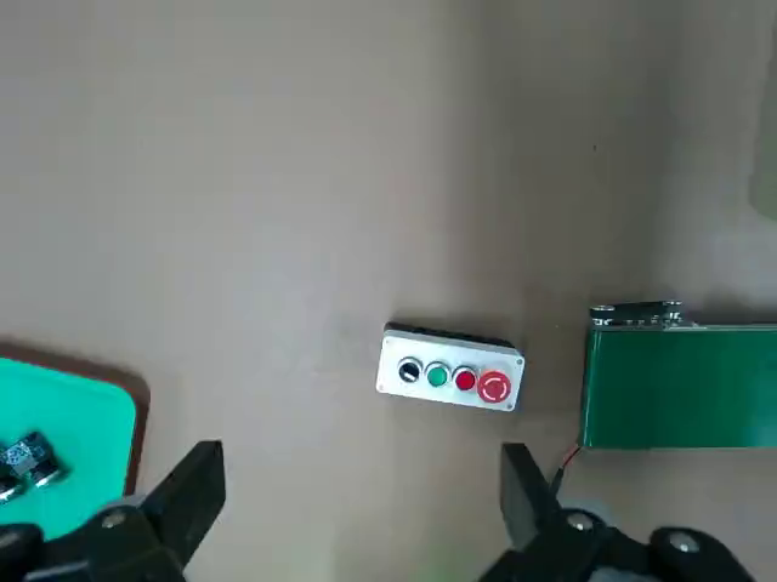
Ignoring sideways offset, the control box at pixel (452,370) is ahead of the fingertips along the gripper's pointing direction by 39 cm.
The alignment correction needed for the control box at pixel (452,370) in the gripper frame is 7 cm right and 9 cm down.
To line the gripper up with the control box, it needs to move 7 cm right.
